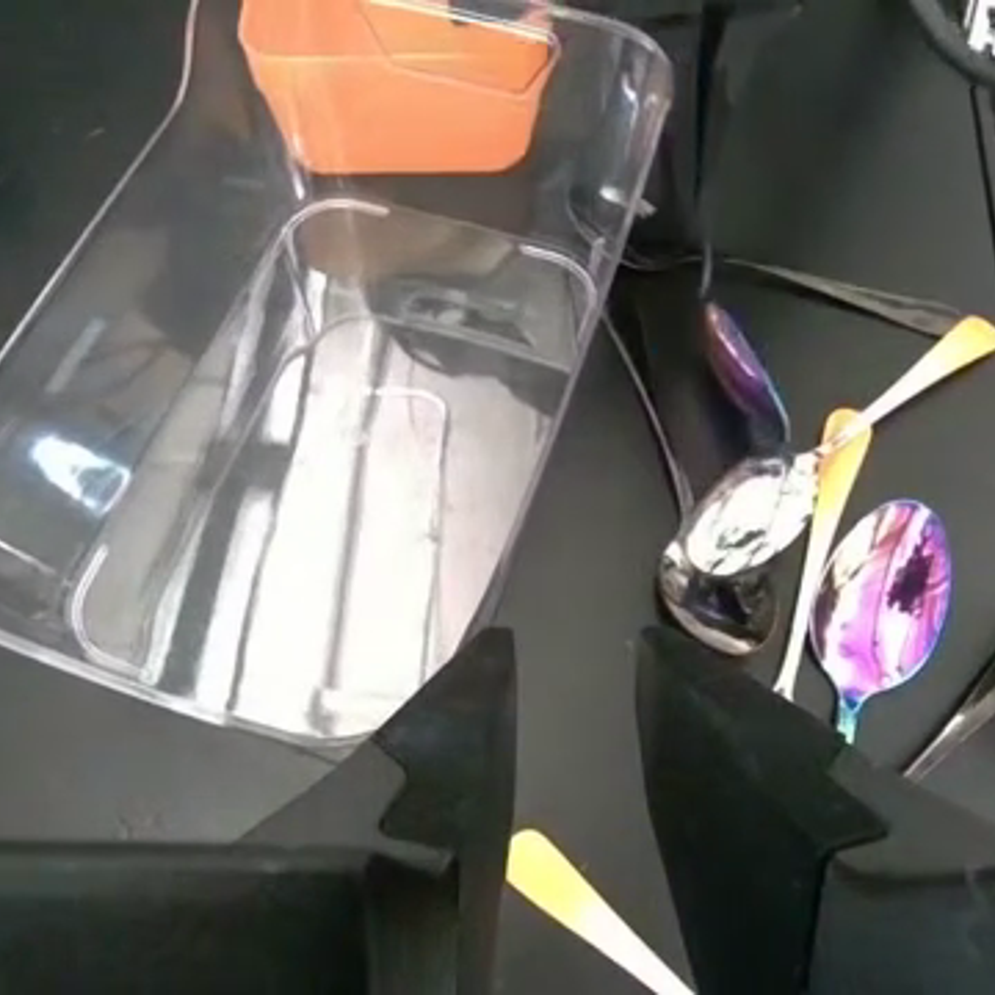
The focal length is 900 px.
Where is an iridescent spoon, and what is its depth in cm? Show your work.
Pixel: (888, 576)
Opposite edges: (819, 598), (936, 640)
Span in pixels = sqrt((936 - 819)^2 + (640 - 598)^2) = 124 px
Real span ≈ 4.2 cm
Depth = focal length * real span / span in pixels = 900 * 4.2 / 124 = 30.5 cm
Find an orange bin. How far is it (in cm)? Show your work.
Pixel: (404, 81)
Opposite edges: (258, 87), (543, 87)
Span in pixels = 543 - 258 = 285 px
Real span ≈ 12.2 cm
Depth = focal length * real span / span in pixels = 900 * 12.2 / 285 = 38.5 cm
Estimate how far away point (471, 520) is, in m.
0.347
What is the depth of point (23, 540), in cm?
34.4
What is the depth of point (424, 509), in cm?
34.9
